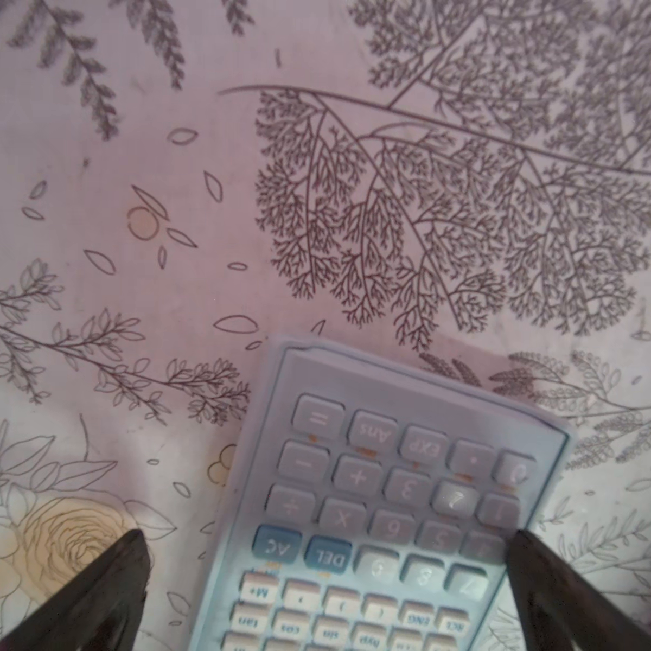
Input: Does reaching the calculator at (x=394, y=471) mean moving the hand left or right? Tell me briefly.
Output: For alignment with the calculator at (x=394, y=471), the direction of travel is right.
